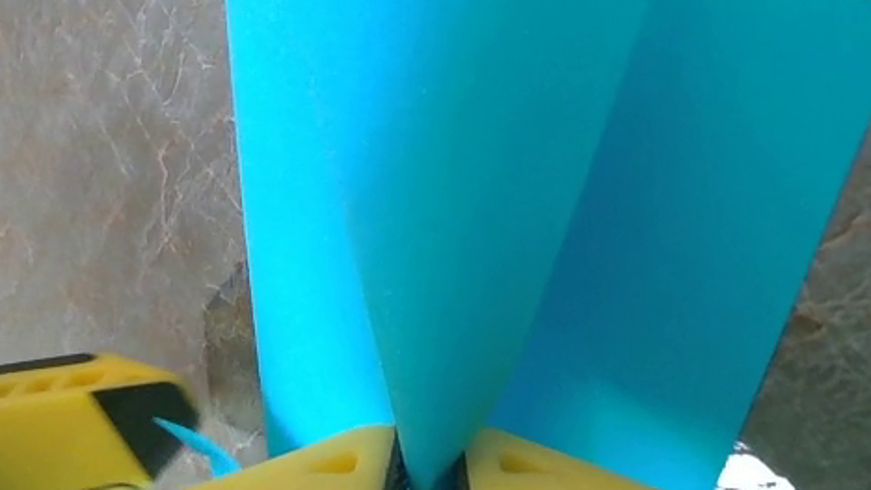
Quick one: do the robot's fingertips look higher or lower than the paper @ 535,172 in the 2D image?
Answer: lower
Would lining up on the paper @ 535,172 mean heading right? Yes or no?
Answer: yes
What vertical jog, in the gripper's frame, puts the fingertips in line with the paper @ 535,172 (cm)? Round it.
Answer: 3 up
